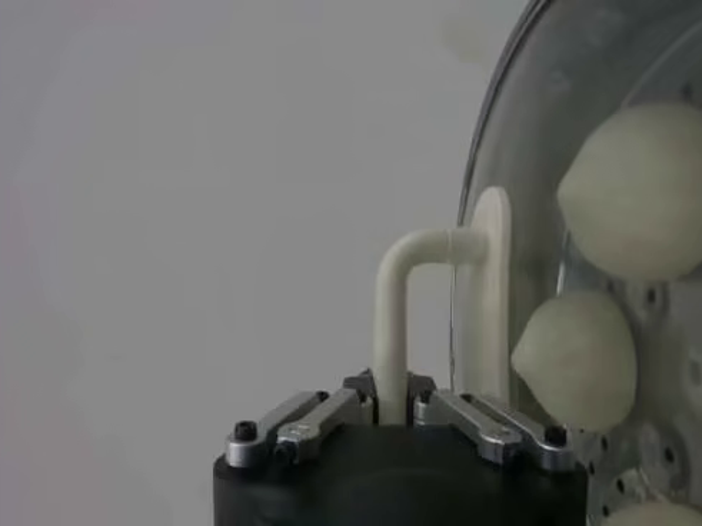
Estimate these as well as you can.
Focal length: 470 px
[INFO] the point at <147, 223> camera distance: 534 mm.
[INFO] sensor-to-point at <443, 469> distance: 143 mm.
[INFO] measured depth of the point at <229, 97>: 550 mm.
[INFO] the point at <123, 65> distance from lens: 549 mm.
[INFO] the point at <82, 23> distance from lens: 549 mm.
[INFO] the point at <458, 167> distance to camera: 544 mm.
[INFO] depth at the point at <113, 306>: 522 mm.
